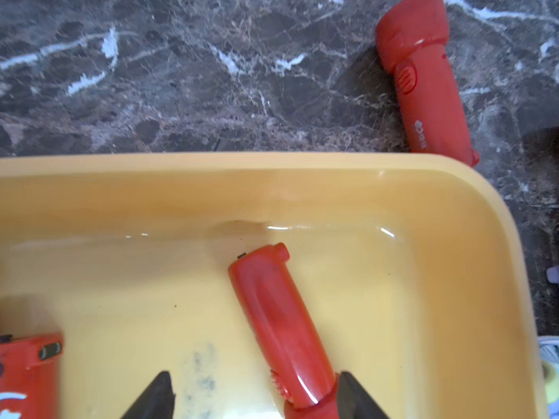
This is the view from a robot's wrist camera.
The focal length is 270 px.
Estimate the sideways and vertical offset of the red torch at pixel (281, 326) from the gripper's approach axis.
1.5 cm to the right and 2.5 cm down

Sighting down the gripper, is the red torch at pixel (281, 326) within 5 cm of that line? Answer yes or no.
yes

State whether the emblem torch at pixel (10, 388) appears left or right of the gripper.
left

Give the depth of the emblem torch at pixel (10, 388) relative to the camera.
13.6 cm

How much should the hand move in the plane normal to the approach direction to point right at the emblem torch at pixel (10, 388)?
12.5 cm to the left and 3.9 cm down

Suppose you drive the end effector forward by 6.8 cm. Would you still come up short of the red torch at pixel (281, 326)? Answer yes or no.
no

